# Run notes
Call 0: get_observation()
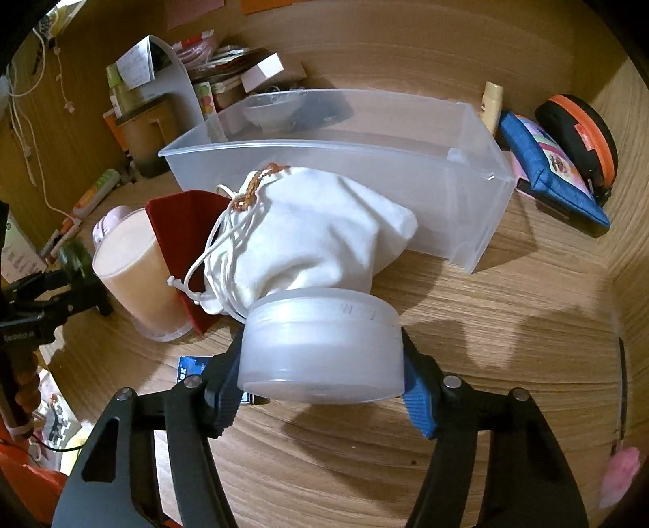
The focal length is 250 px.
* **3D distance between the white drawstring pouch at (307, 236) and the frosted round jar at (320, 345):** 2 inches
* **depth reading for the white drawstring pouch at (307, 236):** 4 inches
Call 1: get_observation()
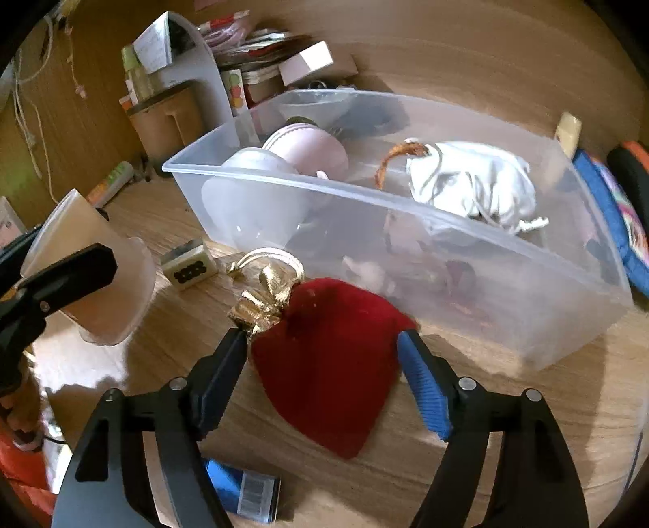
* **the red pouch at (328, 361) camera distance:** 5 inches
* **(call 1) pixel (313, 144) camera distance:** 6 inches
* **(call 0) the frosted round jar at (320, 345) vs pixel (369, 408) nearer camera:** The frosted round jar at (320, 345)
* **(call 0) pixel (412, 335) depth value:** 5 inches
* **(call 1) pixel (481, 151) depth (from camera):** 5 inches
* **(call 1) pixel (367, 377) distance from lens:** 4 inches
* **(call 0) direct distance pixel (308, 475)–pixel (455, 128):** 13 inches
